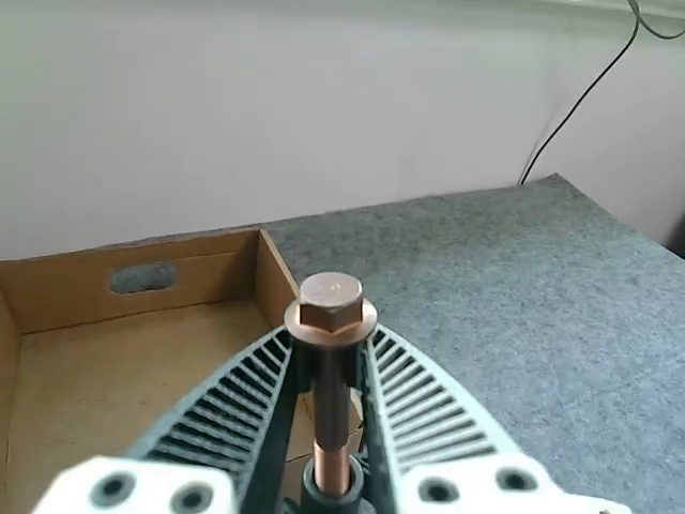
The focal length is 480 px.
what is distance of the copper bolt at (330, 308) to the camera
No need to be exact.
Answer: About 0.10 metres.
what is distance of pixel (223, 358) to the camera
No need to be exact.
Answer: About 0.36 metres.
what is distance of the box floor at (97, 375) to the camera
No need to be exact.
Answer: About 0.33 metres.
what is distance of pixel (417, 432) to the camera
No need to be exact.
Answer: About 0.08 metres.
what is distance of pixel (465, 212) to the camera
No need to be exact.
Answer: About 0.61 metres.
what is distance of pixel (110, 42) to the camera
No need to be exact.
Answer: About 0.34 metres.
